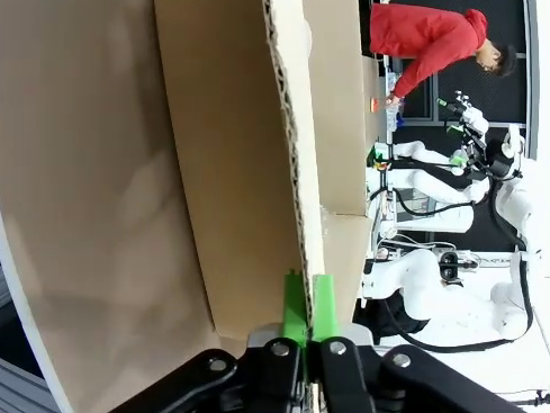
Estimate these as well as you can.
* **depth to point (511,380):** 3.0 metres
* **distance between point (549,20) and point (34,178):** 5.0 metres
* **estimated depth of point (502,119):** 4.3 metres
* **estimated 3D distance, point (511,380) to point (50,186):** 3.9 metres
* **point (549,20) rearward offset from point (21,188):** 3.3 metres
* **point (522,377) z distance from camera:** 3.0 metres
